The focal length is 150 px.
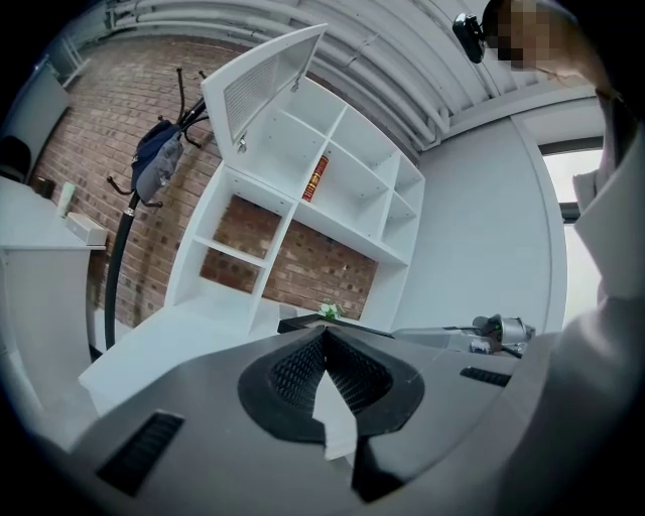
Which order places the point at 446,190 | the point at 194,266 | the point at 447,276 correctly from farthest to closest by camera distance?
the point at 446,190, the point at 447,276, the point at 194,266

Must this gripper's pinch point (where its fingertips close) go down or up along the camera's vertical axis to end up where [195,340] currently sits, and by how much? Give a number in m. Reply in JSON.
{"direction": "down", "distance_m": 0.177}

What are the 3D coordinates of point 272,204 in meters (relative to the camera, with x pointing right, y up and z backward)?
(-0.214, 0.220, -0.608)

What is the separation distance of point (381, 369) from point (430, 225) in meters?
1.468

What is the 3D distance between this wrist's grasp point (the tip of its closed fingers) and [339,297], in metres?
0.935

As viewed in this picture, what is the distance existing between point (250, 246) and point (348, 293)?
703 millimetres

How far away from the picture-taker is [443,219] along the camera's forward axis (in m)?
1.071

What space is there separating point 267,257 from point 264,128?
23.36 inches

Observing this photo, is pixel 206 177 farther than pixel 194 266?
Yes

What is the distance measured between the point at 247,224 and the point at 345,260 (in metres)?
0.644

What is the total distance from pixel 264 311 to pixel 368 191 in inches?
35.05

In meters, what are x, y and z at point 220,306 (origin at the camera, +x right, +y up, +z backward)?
(-0.435, -0.215, -0.555)

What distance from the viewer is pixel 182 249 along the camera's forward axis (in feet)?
1.251

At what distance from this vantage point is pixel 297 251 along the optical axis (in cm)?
87.6

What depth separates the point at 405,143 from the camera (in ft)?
4.401

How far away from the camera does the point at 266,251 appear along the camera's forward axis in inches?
31.49

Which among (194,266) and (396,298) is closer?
(194,266)

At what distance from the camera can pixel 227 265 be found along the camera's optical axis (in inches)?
28.17

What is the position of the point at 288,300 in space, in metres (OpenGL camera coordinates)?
(-0.203, -0.263, -0.861)

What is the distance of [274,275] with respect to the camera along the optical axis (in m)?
0.823

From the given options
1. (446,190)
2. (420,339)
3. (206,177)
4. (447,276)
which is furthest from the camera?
(446,190)

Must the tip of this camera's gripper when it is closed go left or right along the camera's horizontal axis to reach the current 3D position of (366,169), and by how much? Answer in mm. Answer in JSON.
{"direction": "right", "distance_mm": 207}

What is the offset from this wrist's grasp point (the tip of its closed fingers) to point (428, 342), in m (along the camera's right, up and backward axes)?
(0.100, -0.035, -0.016)

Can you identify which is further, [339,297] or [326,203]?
[339,297]

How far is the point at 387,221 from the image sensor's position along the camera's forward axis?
109.3cm

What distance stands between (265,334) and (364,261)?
2.658ft

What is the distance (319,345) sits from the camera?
96 mm
